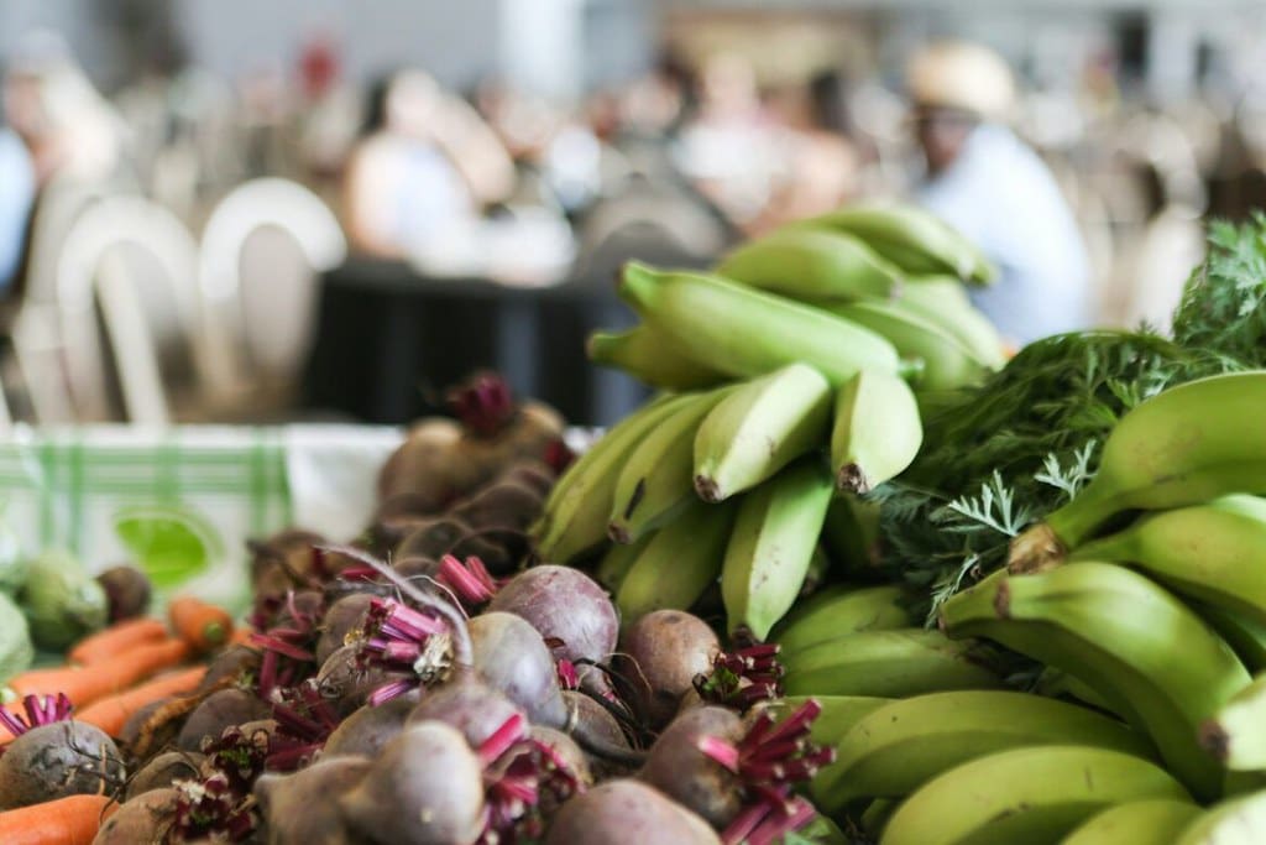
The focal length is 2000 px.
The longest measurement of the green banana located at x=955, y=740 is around 170 millimeters.
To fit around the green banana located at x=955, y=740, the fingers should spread 37 millimeters.
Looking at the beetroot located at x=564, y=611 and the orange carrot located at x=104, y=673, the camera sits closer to the beetroot.
